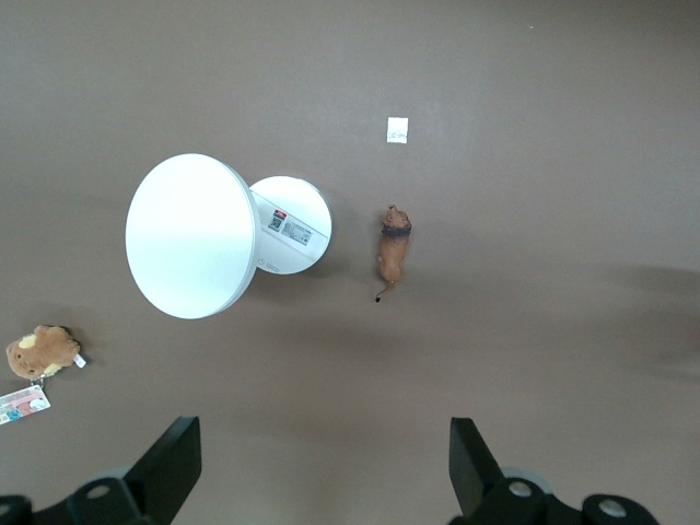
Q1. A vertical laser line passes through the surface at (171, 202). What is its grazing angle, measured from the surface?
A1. 74°.

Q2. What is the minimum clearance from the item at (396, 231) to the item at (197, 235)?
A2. 58 millimetres.

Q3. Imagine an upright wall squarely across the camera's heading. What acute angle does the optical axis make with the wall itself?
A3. 11°.

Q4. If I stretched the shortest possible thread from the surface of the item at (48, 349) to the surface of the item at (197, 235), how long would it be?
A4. 260 millimetres.

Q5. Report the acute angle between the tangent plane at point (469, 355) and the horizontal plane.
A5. 0°.

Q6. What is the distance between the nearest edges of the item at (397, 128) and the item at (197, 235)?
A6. 104 millimetres.

